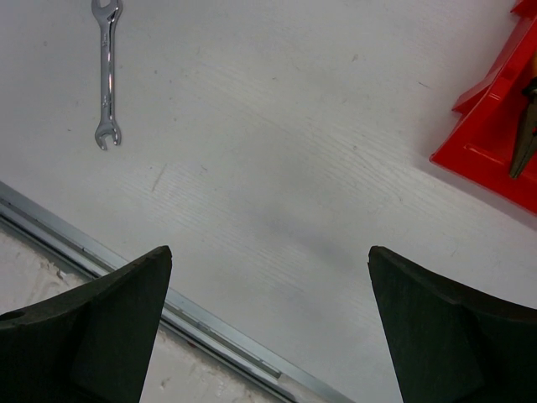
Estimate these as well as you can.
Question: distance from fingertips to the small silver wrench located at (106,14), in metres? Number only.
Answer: 0.304

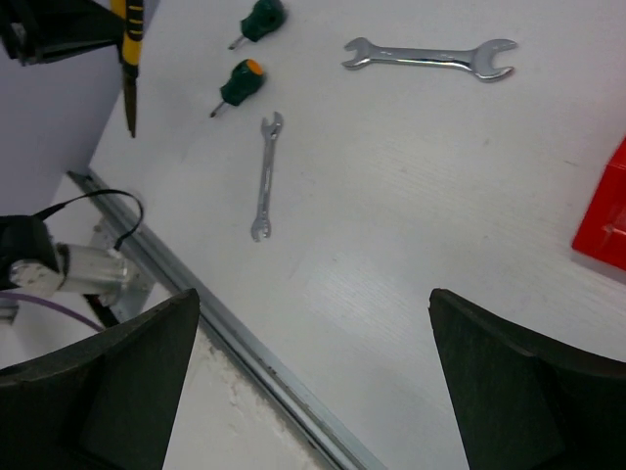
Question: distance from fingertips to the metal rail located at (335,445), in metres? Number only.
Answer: 0.239

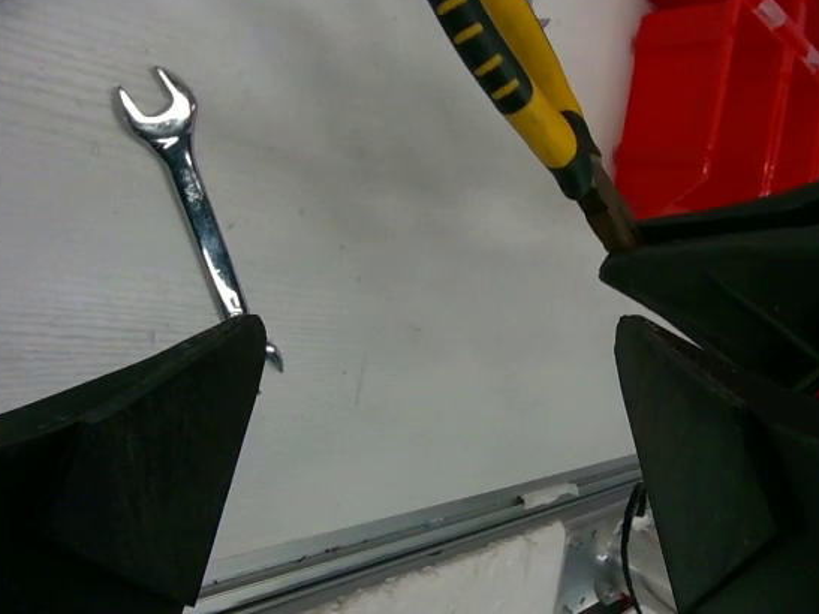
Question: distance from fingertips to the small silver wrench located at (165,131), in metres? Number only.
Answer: 0.158

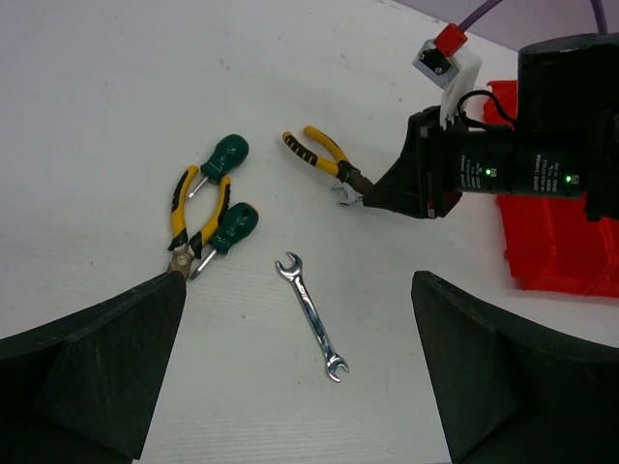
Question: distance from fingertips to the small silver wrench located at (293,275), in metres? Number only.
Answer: 0.270

